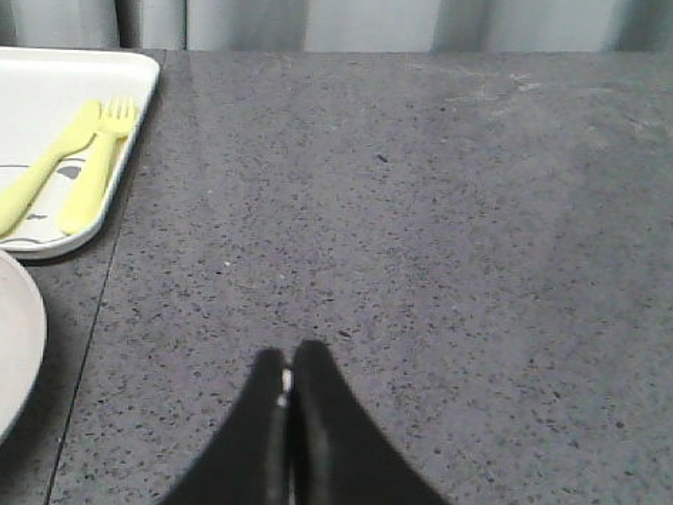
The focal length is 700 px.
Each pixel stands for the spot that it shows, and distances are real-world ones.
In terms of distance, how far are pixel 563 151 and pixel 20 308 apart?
14.93 inches

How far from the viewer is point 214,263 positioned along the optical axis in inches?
15.28

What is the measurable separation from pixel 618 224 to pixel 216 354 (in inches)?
10.41

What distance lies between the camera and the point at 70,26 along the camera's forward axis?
1.976ft

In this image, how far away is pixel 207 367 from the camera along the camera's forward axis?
32.9 centimetres

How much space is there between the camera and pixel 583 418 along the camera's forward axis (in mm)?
325

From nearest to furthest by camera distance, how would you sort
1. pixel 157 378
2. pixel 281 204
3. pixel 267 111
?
pixel 157 378 → pixel 281 204 → pixel 267 111

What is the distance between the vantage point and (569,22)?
26.45 inches

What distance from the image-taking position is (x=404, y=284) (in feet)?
1.269

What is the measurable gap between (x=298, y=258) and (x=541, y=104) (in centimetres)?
28.7

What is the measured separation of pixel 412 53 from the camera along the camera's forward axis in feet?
2.129

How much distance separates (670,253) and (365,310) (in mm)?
191

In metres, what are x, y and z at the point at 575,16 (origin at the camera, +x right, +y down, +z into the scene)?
(0.223, -0.222, 0.667)

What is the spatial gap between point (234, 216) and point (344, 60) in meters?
0.262

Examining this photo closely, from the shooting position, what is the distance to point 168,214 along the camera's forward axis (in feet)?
1.380

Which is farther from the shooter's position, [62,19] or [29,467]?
[62,19]

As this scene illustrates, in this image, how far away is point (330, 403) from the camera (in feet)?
0.307

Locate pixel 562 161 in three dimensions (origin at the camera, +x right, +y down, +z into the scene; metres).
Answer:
(0.158, -0.064, 0.505)

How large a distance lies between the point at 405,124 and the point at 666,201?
183 millimetres

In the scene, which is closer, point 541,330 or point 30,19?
point 541,330

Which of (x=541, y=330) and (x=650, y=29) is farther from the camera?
(x=650, y=29)

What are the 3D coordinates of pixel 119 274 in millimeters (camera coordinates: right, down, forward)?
(-118, 12, 375)

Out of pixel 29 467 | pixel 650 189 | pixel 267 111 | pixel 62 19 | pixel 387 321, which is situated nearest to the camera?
pixel 29 467
